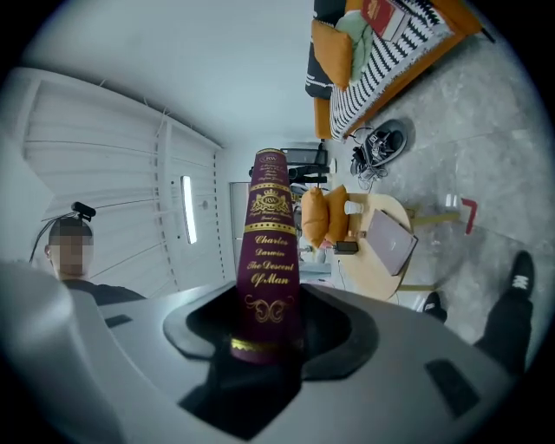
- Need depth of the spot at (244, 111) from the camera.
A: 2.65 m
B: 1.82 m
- B
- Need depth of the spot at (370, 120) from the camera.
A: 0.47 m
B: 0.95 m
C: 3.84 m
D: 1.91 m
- B
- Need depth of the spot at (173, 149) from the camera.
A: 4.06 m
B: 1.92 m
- B
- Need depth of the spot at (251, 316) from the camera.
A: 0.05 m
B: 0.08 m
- B
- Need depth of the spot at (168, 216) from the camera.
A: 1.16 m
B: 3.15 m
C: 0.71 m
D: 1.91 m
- D
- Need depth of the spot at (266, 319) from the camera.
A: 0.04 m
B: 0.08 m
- B
